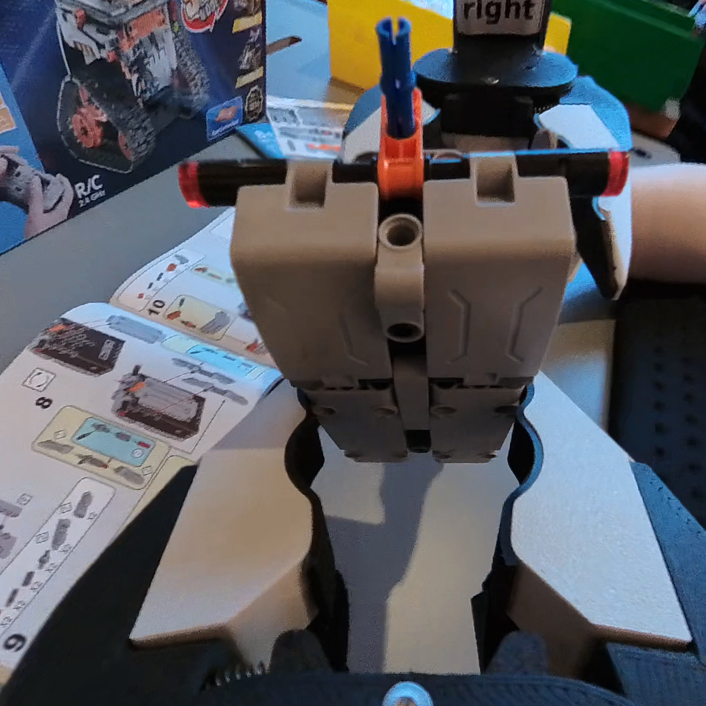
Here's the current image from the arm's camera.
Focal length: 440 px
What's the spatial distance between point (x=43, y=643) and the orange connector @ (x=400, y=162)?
9 cm.

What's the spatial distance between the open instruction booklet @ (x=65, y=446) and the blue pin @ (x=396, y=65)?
24 cm.

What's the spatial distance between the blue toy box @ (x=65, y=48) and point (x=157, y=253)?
12 cm.

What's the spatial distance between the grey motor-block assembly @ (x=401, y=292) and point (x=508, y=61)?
19 cm.

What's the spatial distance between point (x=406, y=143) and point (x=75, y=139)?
35 cm.

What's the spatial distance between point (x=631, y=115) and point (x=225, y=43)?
68 cm.

